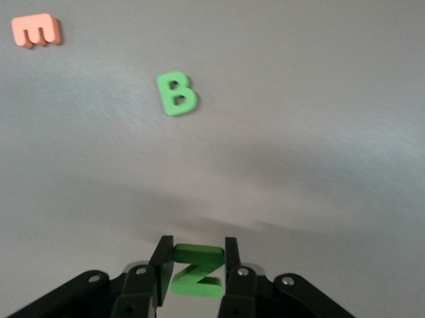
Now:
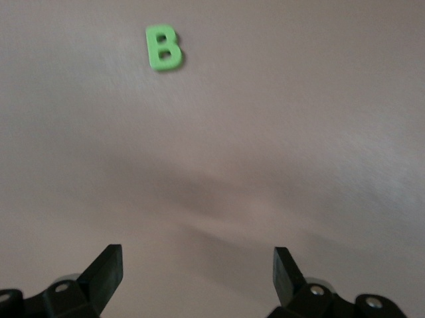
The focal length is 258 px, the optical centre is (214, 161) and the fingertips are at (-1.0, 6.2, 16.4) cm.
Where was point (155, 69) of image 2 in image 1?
[172, 115]
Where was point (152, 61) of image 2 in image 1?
[167, 107]
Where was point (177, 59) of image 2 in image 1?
[192, 102]
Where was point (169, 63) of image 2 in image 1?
[185, 108]
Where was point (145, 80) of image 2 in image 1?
[162, 126]
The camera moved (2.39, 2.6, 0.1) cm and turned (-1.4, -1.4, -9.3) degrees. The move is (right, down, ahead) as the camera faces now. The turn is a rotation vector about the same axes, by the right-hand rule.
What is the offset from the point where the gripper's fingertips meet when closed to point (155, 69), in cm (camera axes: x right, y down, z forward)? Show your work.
Match in image 1: (172, 115)
Lens distortion: small
With the camera's turn undone = (172, 115) rotated by (1.4, 1.4, 9.3) degrees = (187, 103)
Disparity in y = 103 - 69 = 34 px
Pixels from centre = 103 - 161 = -58 px
Depth = (focal length * move down - pixels from centre * move ahead) / disparity = (258 * 2.6 - (-58) * 0.1) / 34 = (670.8 - (-5.8)) / 34 = 676.6 / 34 = 19.9 cm
Right of the camera = (x - centre x) * depth / focal length = (155 - 214) * 19.9 / 258 = -4.6 cm
Down from the camera = (y - centre y) * depth / focal length = (69 - 161) * 19.9 / 258 = -7.1 cm
From the fingertips = (right, down, depth) - fingertips = (-4.6, -7.1, 19.9) - (-1.0, 6.2, 16.4) = (-3.6, -13.3, 3.5) cm
Between the fingers? no
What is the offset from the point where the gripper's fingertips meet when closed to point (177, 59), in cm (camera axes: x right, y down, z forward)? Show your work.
Match in image 1: (192, 102)
Lens distortion: small
With the camera's turn undone = (192, 102) rotated by (1.4, 1.4, 9.3) degrees = (209, 93)
Disparity in y = 93 - 59 = 34 px
Pixels from centre = 93 - 161 = -68 px
Depth = (focal length * move down - pixels from centre * move ahead) / disparity = (258 * 2.6 - (-68) * 0.1) / 34 = (670.8 - (-6.8)) / 34 = 677.6 / 34 = 19.9 cm
Right of the camera = (x - centre x) * depth / focal length = (177 - 214) * 19.9 / 258 = -2.9 cm
Down from the camera = (y - centre y) * depth / focal length = (59 - 161) * 19.9 / 258 = -7.9 cm
From the fingertips = (right, down, depth) - fingertips = (-2.9, -7.9, 19.9) - (-1.0, 6.2, 16.4) = (-1.9, -14.1, 3.5) cm
Between the fingers? no
